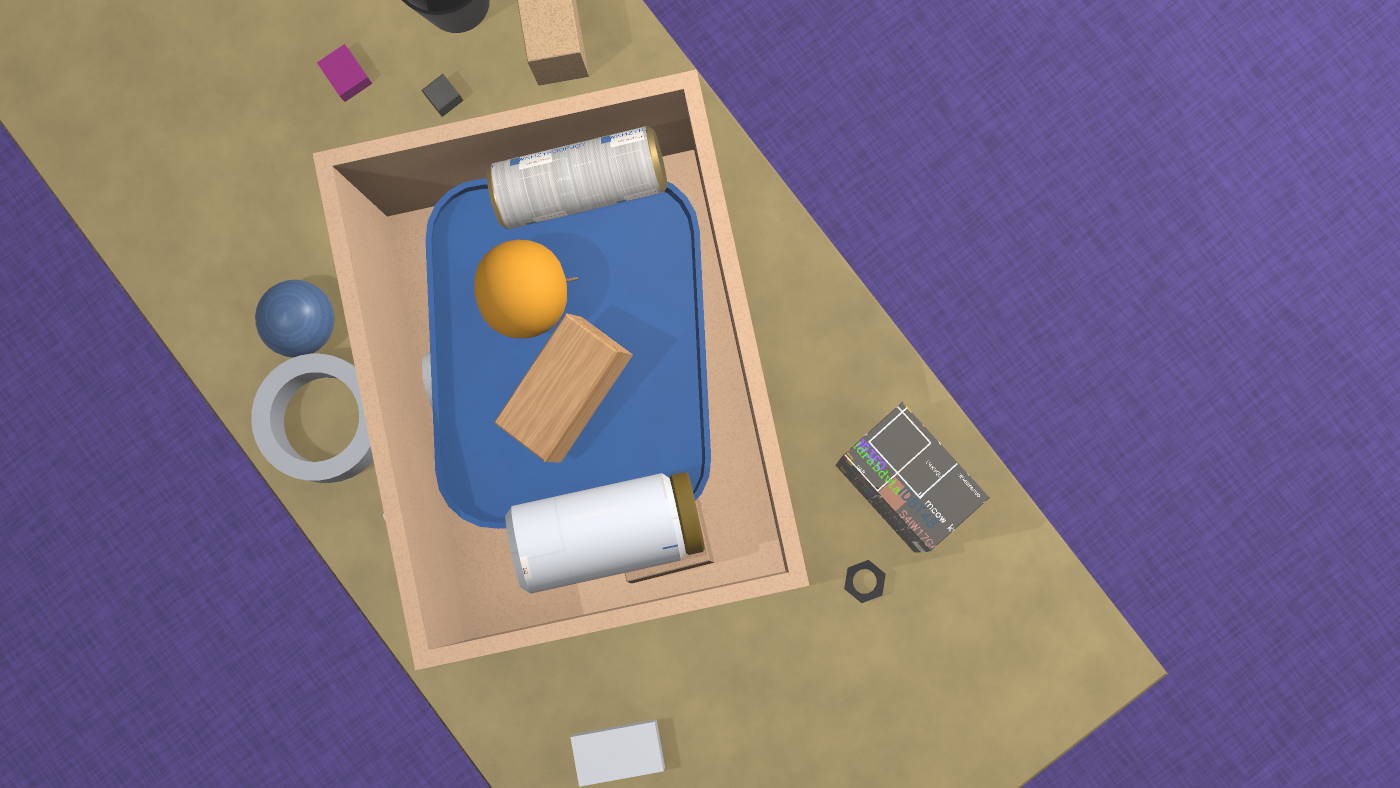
how long the jar is? I need it in feet. Digits only.
0.5

Does the width of the jar exceed 0.1 feet? True or false?
True

The box at pixel <911, 480> — how wide is it in reality? I need it in feet. Digits only.
0.3

